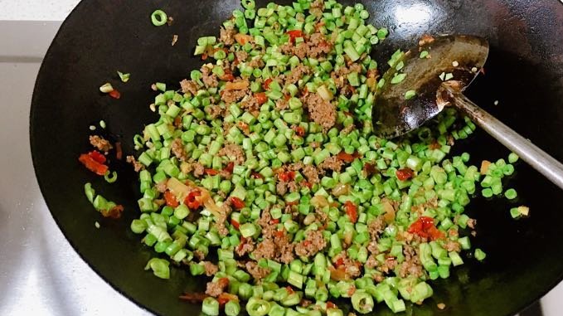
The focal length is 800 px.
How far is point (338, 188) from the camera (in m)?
0.452
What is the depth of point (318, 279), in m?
0.417
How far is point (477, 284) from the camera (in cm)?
40.6
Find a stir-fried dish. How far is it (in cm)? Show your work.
Location: (298, 175)
Edge pixels: (109, 92), (484, 255)
Apparent size = √((484 - 109)² + (255 - 92)²) = 409 px
Physical size ≈ 23.0 cm
Distance = focal length × physical size / apparent size = 800 × 23.0 / 409 = 45.0 cm
